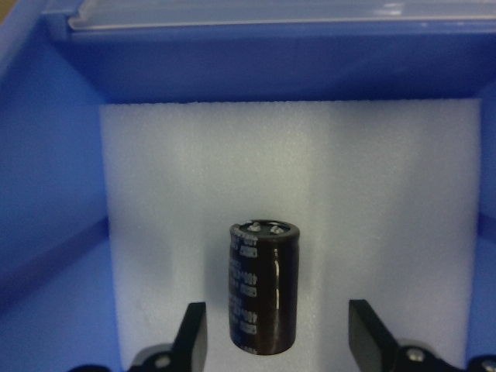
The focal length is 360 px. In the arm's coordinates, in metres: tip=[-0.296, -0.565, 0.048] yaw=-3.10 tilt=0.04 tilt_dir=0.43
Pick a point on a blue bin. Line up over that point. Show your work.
Blue bin: pixel (59, 73)
Going straight down, the gripper lands at: (276, 318)
Error right in the image ≈ -0.088 m
Error up in the image ≈ 0.108 m
Image right, in the arm's axes = (cos(yaw), sin(yaw)) = (cos(-3.10), sin(-3.10)) = (-0.999, -0.042)
Image up, in the arm's axes = (-sin(yaw), cos(yaw)) = (0.042, -0.999)
Move = error right × image right + error up × image up = -0.088 × (-0.999, -0.042) + 0.108 × (0.042, -0.999) = (0.092, -0.104) m
New position = tip + move = (-0.296, -0.565) + (0.092, -0.104) = (-0.204, -0.669) m
Length of the move = √(0.092² + (-0.104)²) = 0.139 m
Lined up before moving (within 0.02 m)? 0.139 ≥ 0.02, so no
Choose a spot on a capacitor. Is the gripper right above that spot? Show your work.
Capacitor: pixel (264, 253)
Going straight down, the gripper lands at: (276, 318)
Error right in the image ≈ -0.005 m
Error up in the image ≈ 0.031 m
Image right, in the arm's axes = (cos(yaw), sin(yaw)) = (cos(-3.10), sin(-3.10)) = (-0.999, -0.042)
Image up, in the arm's axes = (-sin(yaw), cos(yaw)) = (0.042, -0.999)
Move = error right × image right + error up × image up = -0.005 × (-0.999, -0.042) + 0.031 × (0.042, -0.999) = (0.006, -0.031) m
New position = tip + move = (-0.296, -0.565) + (0.006, -0.031) = (-0.290, -0.596) m
Length of the move = √(0.006² + (-0.031)²) = 0.032 m
Lined up (within 0.02 m)? 0.032 ≥ 0.02, so no
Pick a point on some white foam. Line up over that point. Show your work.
White foam: pixel (374, 178)
Going straight down, the gripper lands at: (276, 318)
Error right in the image ≈ 0.051 m
Error up in the image ≈ 0.059 m
Image right, in the arm's axes = (cos(yaw), sin(yaw)) = (cos(-3.10), sin(-3.10)) = (-0.999, -0.042)
Image up, in the arm's axes = (-sin(yaw), cos(yaw)) = (0.042, -0.999)
Move = error right × image right + error up × image up = 0.051 × (-0.999, -0.042) + 0.059 × (0.042, -0.999) = (-0.048, -0.061) m
New position = tip + move = (-0.296, -0.565) + (-0.048, -0.061) = (-0.344, -0.626) m
Length of the move = √((-0.048)² + (-0.061)²) = 0.078 m
Lined up before moving (within 0.02 m)? 0.078 ≥ 0.02, so no
